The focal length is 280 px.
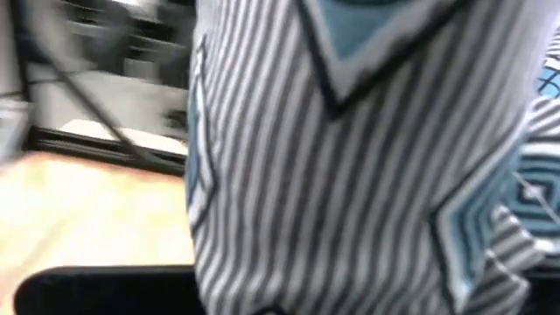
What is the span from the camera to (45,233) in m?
0.447

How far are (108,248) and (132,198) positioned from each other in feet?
0.450

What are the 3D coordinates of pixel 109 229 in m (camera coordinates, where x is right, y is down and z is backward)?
(-0.298, 0.121, -0.488)

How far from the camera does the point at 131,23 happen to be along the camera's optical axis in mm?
255

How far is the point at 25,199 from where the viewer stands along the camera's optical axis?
496 millimetres

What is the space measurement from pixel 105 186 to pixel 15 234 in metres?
0.168

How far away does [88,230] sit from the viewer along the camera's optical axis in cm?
47.5

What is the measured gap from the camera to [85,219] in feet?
1.617

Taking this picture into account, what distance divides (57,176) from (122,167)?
0.122 metres

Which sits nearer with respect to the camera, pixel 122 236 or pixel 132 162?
pixel 122 236

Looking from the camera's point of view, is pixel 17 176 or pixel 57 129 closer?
pixel 17 176

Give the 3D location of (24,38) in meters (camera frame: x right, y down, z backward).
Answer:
(-0.486, -0.229, -0.533)

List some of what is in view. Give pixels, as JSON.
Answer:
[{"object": "pack", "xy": [350, 149]}]

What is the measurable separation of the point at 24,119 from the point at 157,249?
0.416m

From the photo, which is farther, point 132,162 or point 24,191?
point 132,162

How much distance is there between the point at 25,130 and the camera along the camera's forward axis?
23.31 inches

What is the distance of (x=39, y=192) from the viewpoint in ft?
1.697

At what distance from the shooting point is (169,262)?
0.462m
